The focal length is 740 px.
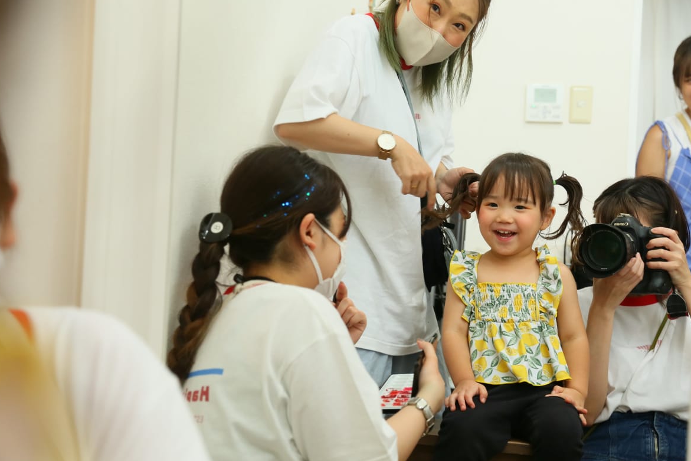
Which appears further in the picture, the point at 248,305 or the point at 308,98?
the point at 308,98

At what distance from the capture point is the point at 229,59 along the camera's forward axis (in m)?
1.14

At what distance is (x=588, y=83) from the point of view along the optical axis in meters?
2.40

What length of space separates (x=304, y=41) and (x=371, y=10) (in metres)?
0.22

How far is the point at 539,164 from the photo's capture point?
1389 millimetres

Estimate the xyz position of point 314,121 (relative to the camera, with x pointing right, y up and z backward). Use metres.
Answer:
(-0.05, 0.17, -1.19)

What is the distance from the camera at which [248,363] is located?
0.85 meters

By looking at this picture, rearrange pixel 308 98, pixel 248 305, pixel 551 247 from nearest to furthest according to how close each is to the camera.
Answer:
pixel 248 305 → pixel 308 98 → pixel 551 247

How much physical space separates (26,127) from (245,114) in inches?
24.7

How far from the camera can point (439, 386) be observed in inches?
41.6

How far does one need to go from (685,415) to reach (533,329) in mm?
293

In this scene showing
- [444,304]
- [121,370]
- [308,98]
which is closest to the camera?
[121,370]

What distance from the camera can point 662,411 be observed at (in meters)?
1.25

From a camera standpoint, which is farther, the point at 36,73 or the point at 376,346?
the point at 376,346

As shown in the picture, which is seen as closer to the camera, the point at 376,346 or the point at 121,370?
the point at 121,370

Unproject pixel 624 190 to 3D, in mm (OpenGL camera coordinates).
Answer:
(541, 77, -1424)

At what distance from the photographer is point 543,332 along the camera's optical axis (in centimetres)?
127

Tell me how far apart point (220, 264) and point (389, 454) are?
1.22 feet

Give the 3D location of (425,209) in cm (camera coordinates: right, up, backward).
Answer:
(15, 4, -135)

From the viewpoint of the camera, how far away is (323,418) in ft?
2.70

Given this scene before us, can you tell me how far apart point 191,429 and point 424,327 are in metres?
0.89

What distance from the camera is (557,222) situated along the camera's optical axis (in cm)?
235

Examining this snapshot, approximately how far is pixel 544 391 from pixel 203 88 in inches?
29.3
